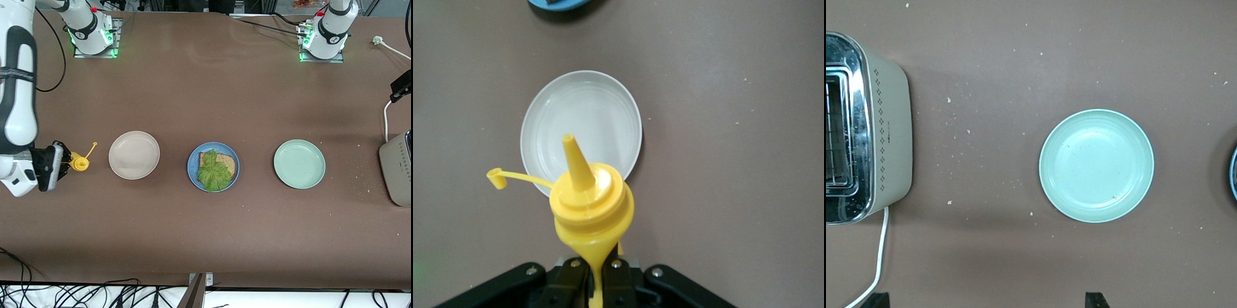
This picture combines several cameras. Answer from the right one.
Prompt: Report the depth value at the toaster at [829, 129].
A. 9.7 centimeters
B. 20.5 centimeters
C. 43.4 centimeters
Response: C. 43.4 centimeters

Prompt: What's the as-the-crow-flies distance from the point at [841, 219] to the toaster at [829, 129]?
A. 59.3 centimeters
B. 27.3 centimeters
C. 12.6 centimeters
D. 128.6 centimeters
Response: C. 12.6 centimeters

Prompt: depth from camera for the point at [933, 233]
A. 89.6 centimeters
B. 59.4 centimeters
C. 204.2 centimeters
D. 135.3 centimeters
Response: B. 59.4 centimeters

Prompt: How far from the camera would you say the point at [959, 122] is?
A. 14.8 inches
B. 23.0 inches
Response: B. 23.0 inches

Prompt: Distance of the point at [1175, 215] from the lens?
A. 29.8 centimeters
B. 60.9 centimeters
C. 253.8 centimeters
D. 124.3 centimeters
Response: B. 60.9 centimeters

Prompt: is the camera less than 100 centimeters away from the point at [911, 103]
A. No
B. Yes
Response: B. Yes

